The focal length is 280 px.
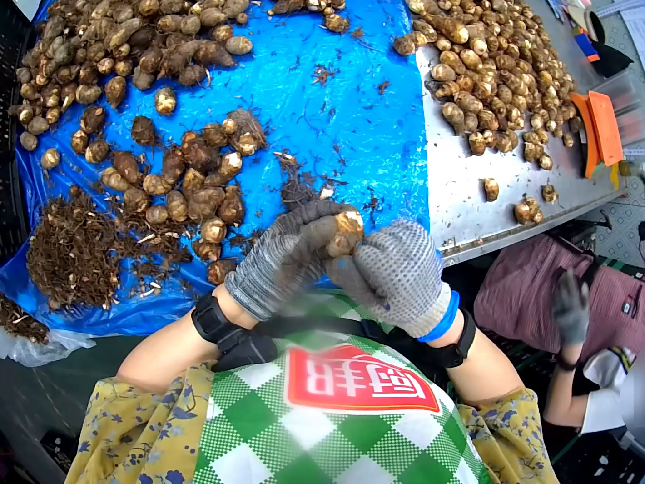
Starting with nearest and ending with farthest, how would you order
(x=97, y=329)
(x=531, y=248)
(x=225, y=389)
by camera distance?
1. (x=225, y=389)
2. (x=97, y=329)
3. (x=531, y=248)

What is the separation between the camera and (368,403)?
7.31 inches

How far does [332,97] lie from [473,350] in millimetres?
428

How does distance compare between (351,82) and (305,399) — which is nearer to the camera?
(305,399)

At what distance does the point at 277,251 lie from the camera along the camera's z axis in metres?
0.24

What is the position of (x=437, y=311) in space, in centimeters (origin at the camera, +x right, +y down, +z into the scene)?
(10.9, 6.5, 24.1)

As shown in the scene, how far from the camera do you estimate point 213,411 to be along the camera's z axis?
0.16 metres

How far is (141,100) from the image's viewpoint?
36.4 cm

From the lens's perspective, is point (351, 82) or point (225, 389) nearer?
point (225, 389)

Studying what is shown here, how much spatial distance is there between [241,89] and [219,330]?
14.84 inches

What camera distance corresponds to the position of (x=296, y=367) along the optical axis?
0.21 m

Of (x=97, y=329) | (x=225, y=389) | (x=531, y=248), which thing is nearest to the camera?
(x=225, y=389)

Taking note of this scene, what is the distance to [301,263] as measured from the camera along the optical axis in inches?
10.74

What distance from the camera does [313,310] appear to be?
1.089 feet

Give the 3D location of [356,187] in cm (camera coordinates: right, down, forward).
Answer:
(5.8, -9.2, 45.9)

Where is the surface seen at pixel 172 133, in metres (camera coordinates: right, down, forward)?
(-0.247, -0.182, 0.388)

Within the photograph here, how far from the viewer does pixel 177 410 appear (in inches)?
6.48

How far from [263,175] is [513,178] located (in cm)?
55.6

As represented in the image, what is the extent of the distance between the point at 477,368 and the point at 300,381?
19.6 centimetres

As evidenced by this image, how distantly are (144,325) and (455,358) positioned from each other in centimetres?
47.2

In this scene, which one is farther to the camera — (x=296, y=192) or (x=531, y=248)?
(x=531, y=248)

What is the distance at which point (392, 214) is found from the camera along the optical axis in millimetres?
478

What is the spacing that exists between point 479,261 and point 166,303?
1.43 m
